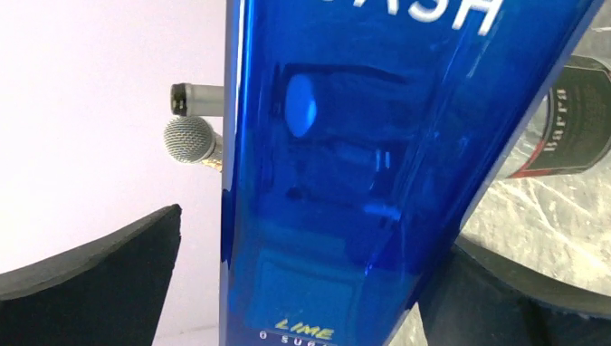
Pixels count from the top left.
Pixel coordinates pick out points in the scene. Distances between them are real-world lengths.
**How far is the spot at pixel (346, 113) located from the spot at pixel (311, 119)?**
0.007 m

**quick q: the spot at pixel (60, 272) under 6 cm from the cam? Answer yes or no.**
No

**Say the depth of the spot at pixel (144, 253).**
0.116 m

